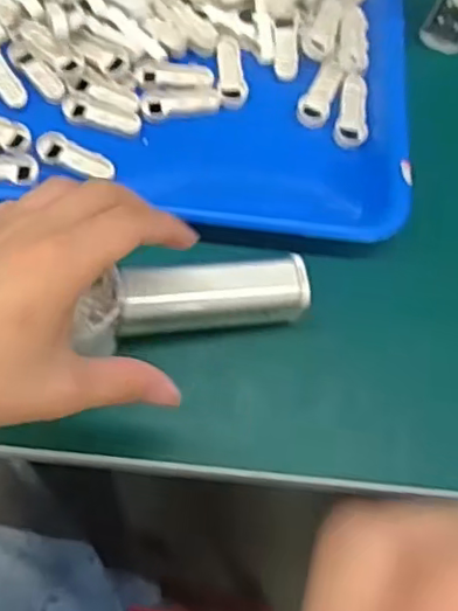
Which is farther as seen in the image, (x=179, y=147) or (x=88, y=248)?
(x=179, y=147)

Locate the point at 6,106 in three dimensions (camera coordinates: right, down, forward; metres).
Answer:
(-0.141, -0.126, 0.434)

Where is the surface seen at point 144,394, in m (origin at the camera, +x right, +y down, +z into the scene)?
(-0.036, 0.036, 0.307)

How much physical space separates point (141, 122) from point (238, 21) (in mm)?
99

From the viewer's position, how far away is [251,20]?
468mm

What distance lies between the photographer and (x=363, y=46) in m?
0.469

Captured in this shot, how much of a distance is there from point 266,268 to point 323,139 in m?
0.118

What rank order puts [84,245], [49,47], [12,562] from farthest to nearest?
[12,562] → [49,47] → [84,245]

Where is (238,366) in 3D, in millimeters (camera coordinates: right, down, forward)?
(4, 32, 409)

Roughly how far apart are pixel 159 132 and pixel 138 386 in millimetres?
203

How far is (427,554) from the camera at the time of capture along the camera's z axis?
5.65 inches

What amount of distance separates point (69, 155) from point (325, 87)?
17.0cm

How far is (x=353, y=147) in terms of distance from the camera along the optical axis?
1.500ft

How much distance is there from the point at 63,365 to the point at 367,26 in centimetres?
33.0

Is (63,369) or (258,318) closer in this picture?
(63,369)

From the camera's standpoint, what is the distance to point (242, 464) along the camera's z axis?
1.303 feet

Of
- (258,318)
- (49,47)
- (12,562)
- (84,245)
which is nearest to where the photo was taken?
(84,245)

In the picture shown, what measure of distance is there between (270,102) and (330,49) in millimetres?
53

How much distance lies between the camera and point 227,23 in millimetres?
464

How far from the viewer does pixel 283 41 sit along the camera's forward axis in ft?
1.514

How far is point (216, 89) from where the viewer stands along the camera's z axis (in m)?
0.452

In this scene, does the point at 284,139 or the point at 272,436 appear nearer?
the point at 272,436

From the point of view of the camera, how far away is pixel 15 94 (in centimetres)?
43.5
